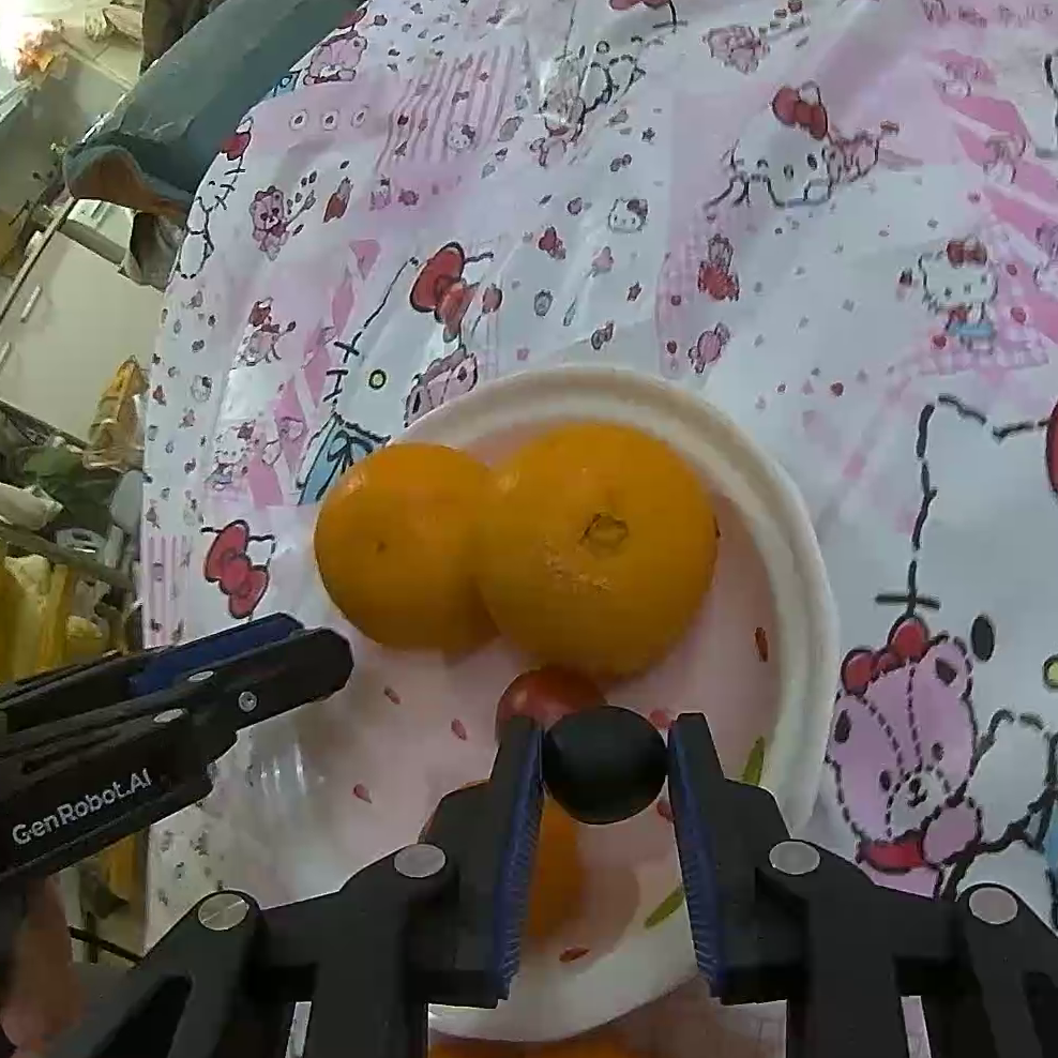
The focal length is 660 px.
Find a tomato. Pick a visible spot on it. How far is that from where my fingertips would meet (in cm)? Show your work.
Where the fingertips would meet: at (610, 752), depth ≈ 12.9 cm
Tomato: at (544, 695), depth ≈ 16.5 cm
Ahead = object depth − fingertip depth = 16.5 − 12.9 = 3.6 cm
Right of the fingertips ≈ -1.6 cm
Down from the fingertips ≈ -0.5 cm
Distance = √(ahead² + right² + down²) = √(3.6² + (-1.6)² + (-0.5)²) = 4.0 cm
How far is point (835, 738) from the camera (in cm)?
14.1
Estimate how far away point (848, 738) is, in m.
0.139
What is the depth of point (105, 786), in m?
0.092
